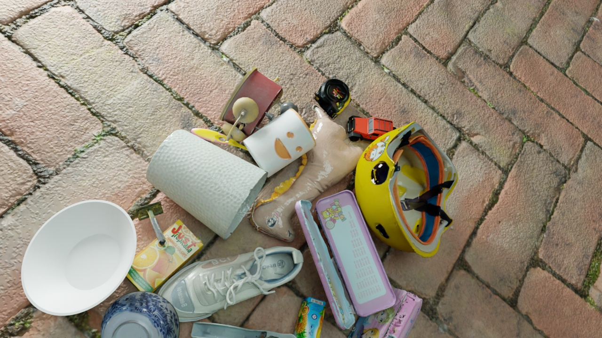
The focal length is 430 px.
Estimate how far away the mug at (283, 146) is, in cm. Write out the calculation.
Edge pixels: (253, 159), (306, 124)
True size ≈ 11.4 cm
Size in pixels = √((306 - 253)² + (159 - 124)²) = 64 px
Distance = focal length × true size / size in pixels = 430 × 11.4 / 64 = 76.6 cm
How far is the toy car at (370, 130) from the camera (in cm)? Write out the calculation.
Edge pixels: (347, 128), (394, 128)
True size ≈ 9.9 cm
Size in pixels = 394 - 347 = 47 px
Distance = focal length × true size / size in pixels = 430 × 9.9 / 47 = 90.6 cm
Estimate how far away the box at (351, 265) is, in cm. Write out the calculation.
Edge pixels: (323, 198), (368, 316)
True size ≈ 21.1 cm
Size in pixels = √((368 - 323)² + (316 - 198)²) = 126 px
Distance = focal length × true size / size in pixels = 430 × 21.1 / 126 = 72.0 cm
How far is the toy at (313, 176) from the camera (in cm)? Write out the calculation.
Edge pixels: (342, 126), (274, 238)
True size ≈ 24.7 cm
Size in pixels = √((342 - 274)² + (238 - 126)²) = 131 px
Distance = focal length × true size / size in pixels = 430 × 24.7 / 131 = 81.1 cm
